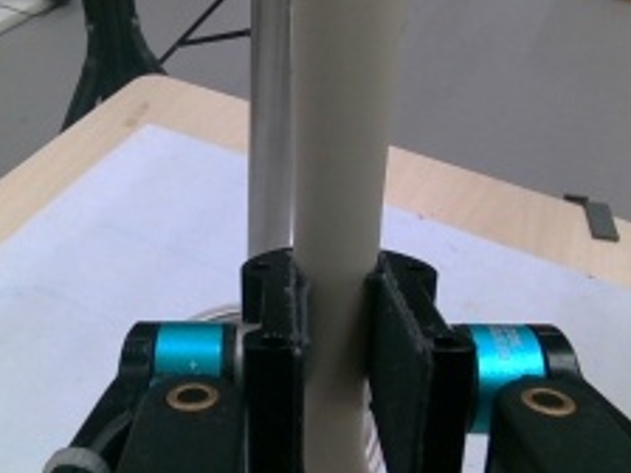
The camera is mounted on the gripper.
Could you estimate how far the spoon handle at column 347, row 105 is from the camera?
About 86 mm
Give me the range from the camera to the stand pole at column 269, row 91.
About 201 mm
camera to the spot at pixel column 454, row 434 distance pls
About 77 mm
Which is closer: the spot at pixel column 525, row 389, the spot at pixel column 232, row 147?
The spot at pixel column 525, row 389
